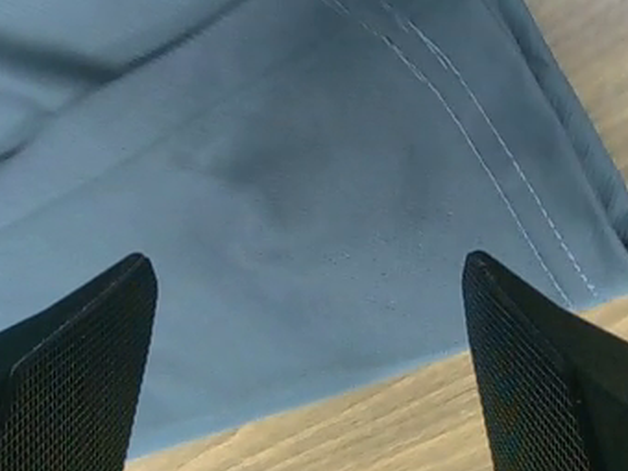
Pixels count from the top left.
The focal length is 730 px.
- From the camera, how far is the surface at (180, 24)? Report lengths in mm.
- 161 millimeters.
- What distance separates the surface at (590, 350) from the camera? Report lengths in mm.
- 94 millimeters.
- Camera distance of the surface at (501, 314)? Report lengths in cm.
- 12.0 centimeters.
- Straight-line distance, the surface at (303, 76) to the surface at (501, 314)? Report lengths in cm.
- 7.3 centimeters.
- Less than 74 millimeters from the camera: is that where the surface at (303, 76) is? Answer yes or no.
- No.
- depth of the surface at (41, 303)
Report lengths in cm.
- 22.3 centimeters.
